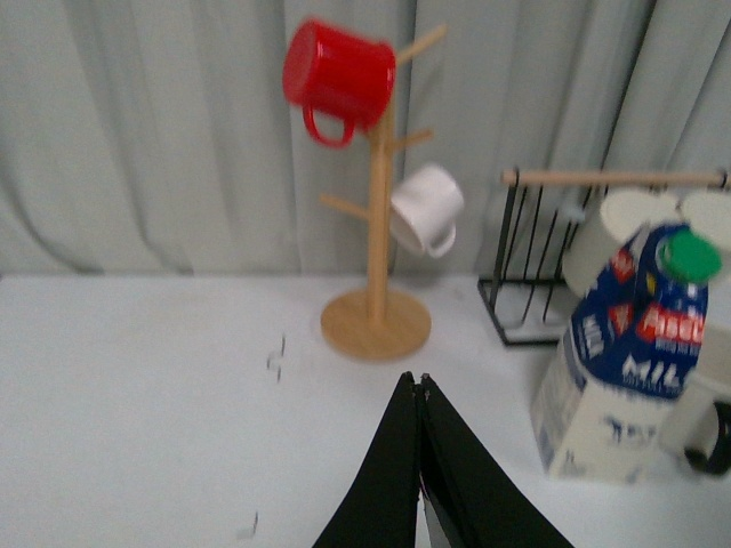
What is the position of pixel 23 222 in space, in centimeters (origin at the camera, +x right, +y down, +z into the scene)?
(-41.8, -7.2, 55.1)

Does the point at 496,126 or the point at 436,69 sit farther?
the point at 496,126

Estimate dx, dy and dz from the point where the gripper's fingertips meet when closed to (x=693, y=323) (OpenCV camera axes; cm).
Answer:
(18.1, 0.3, 16.0)

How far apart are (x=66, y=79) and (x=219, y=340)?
30.2 cm

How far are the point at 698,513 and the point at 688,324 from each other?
0.19 m

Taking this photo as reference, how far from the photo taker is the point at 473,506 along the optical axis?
0.06 m

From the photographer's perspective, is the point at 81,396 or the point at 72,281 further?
the point at 72,281

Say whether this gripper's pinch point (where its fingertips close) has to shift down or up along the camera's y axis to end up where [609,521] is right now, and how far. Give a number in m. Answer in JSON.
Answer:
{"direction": "down", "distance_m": 0.159}

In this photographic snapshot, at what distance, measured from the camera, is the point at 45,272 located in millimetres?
612

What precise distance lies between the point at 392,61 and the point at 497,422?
32.6 centimetres

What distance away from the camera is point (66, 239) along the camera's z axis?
0.57 m

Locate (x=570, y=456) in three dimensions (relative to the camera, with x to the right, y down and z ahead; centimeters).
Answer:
(15.6, 13.3, 34.4)

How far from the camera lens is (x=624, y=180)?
470 millimetres

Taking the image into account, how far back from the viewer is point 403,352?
0.48 metres

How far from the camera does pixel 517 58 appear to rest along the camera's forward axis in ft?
1.51

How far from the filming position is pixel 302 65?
1.127 feet

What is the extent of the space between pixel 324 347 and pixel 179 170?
9.99 inches

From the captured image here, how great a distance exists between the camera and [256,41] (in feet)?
1.44

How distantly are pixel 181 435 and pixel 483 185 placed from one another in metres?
0.41

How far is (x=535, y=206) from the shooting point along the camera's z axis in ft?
1.76

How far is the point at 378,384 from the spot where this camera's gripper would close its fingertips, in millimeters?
362

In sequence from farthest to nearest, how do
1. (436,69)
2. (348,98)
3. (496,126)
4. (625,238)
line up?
(496,126)
(436,69)
(625,238)
(348,98)

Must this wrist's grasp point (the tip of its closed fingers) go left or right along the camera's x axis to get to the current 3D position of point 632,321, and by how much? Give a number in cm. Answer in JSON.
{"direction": "right", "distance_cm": 16.0}

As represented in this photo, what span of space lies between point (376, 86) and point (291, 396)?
0.29 metres

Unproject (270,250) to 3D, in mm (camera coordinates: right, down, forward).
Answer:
(-123, -40, 589)

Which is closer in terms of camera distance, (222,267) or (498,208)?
(498,208)

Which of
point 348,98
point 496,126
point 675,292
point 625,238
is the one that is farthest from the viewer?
point 496,126
